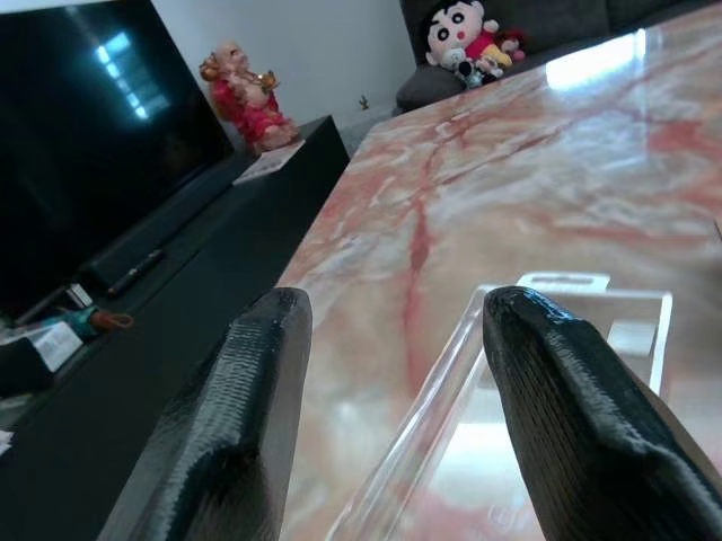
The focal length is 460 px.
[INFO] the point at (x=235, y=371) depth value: 6.3 cm
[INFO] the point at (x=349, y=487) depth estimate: 22.6 cm
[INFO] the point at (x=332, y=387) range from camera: 29.3 cm
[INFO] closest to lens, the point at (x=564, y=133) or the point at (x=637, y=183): The point at (x=637, y=183)
